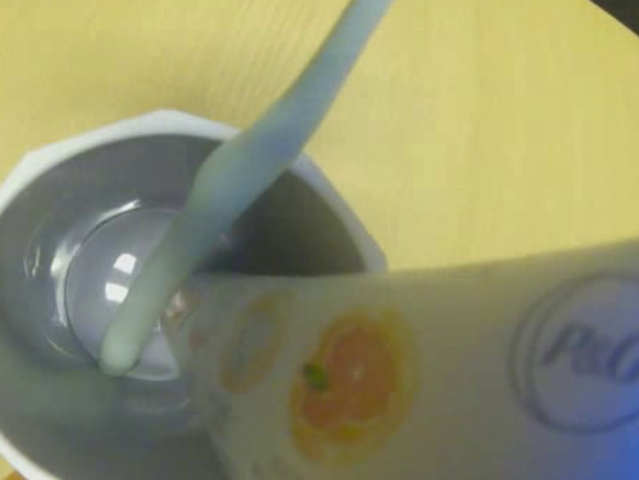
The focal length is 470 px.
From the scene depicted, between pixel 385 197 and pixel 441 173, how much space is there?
4.5cm

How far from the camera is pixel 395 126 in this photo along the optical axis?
263 millimetres

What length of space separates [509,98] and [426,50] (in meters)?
0.074

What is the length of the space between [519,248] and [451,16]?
0.199 meters

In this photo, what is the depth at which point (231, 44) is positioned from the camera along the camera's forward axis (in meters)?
0.242

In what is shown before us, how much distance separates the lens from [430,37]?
29.2 centimetres

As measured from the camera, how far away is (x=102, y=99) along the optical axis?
21.2cm

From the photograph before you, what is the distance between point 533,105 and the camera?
0.308 metres

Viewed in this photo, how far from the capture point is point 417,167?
262 mm

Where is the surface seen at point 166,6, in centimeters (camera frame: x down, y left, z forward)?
(-16.8, 8.4, 23.7)

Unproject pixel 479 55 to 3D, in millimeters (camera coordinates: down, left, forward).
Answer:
(-150, -134, 304)

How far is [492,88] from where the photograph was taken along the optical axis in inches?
11.74

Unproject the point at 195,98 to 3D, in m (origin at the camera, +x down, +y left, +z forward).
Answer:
(-0.088, 0.063, 0.228)

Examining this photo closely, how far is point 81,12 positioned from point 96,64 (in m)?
0.053

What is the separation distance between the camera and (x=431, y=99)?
277 mm

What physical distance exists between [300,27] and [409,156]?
0.112 metres

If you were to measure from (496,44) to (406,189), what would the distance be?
0.182 meters

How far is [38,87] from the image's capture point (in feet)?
0.664
